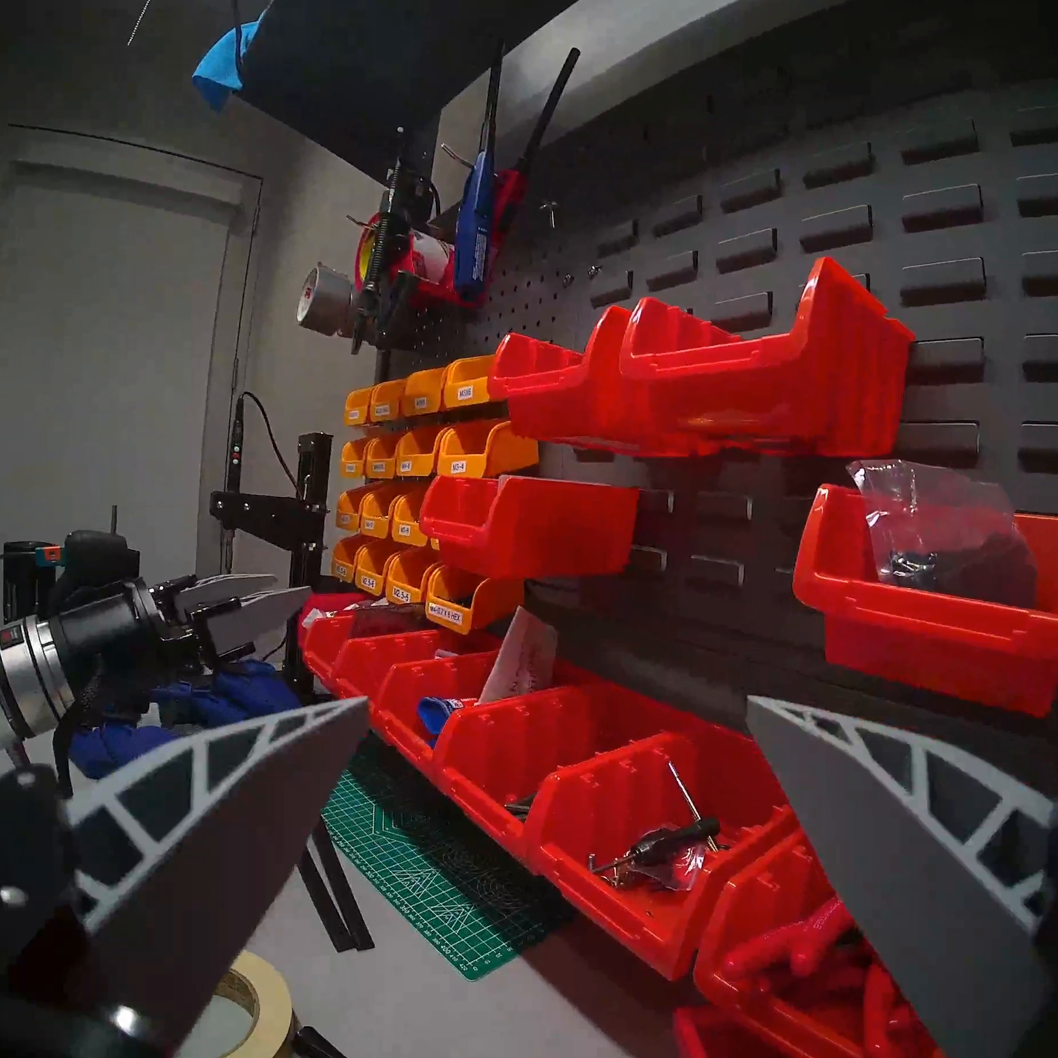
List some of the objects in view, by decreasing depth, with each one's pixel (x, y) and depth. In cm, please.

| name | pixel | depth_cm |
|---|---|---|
| yellow plastic bin | [344, 557] | 82.2 |
| yellow plastic bin | [357, 402] | 81.5 |
| yellow plastic bin | [380, 458] | 74.7 |
| yellow plastic bin | [385, 397] | 73.1 |
| yellow plastic bin | [408, 571] | 69.4 |
| yellow plastic bin | [422, 395] | 63.3 |
| yellow plastic bin | [463, 601] | 62.8 |
| blue cloth | [216, 77] | 62.7 |
| yellow plastic bin | [465, 383] | 56.4 |
| yellow plastic bin | [488, 447] | 53.2 |
| green cutting mat | [477, 906] | 39.5 |
| red plastic bin | [508, 526] | 39.1 |
| red plastic bin | [600, 805] | 31.3 |
| red plastic bin | [832, 384] | 24.8 |
| clear plastic bag | [935, 529] | 21.9 |

